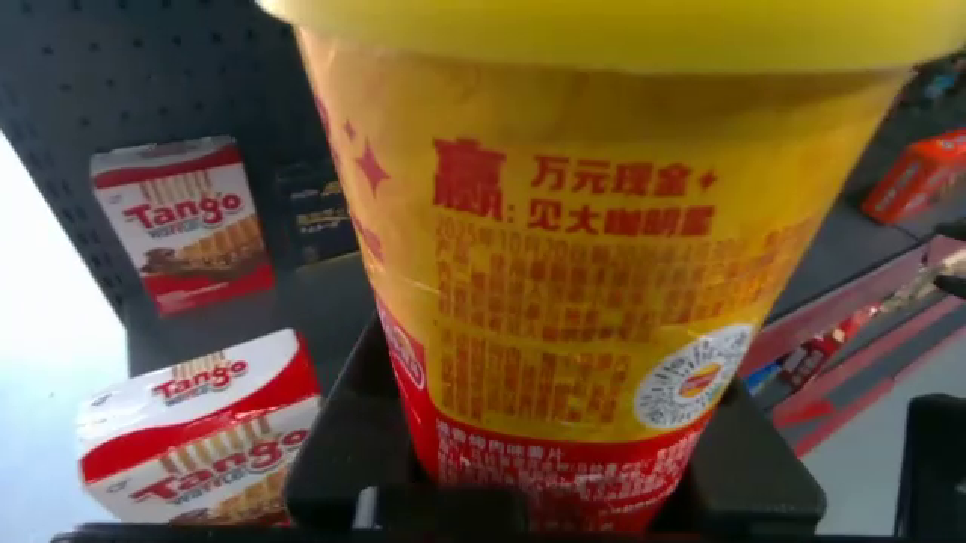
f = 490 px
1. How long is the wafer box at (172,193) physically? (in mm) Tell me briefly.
Estimated 128 mm.
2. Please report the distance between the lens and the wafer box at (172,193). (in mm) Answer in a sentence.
I'd estimate 337 mm.
